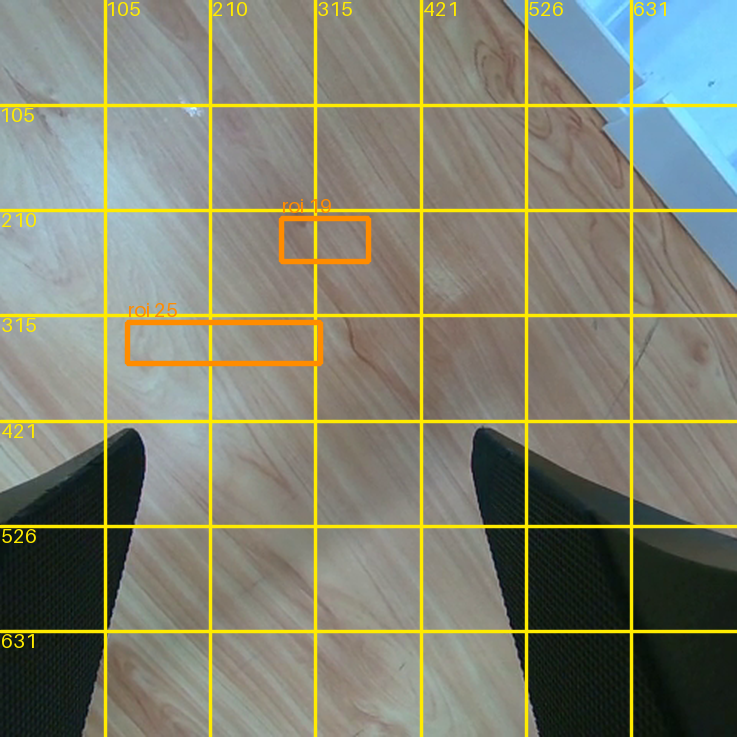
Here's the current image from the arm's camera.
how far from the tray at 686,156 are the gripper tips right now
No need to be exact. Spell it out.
Seventeen centimetres
